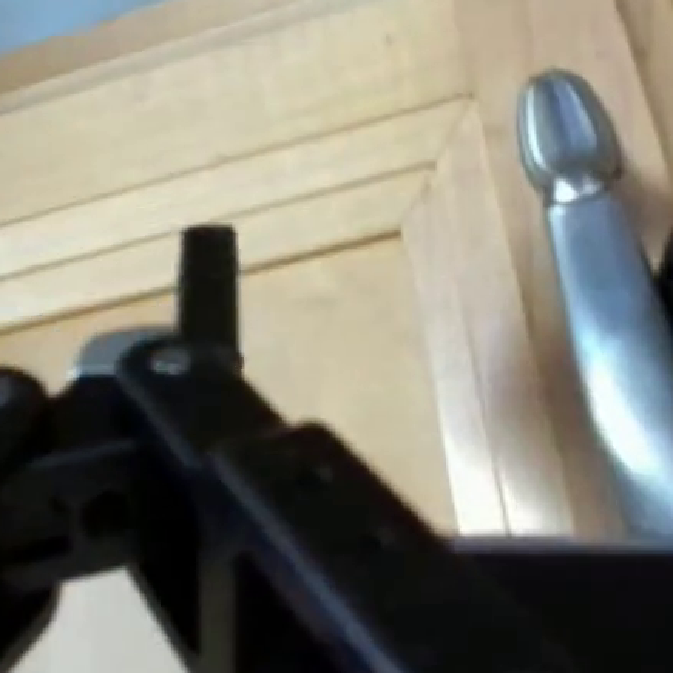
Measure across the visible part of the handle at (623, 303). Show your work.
Actual size ≈ 1.3 cm
Endpoints: (567, 319), (656, 294)
Apparent size = √((656 − 567)² + (319 − 294)²) = 92 px
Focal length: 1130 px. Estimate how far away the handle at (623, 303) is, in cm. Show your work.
Depth = focal length × actual size ÷ apparent size = 1130 × 1.3 ÷ 92 = 16.0 cm
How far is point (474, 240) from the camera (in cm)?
19.3
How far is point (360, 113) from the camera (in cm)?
21.3
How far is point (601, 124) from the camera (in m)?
0.19
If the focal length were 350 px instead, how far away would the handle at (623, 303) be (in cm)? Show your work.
Depth = focal length × actual size ÷ apparent size = 350 × 1.3 ÷ 92 = 4.9 cm
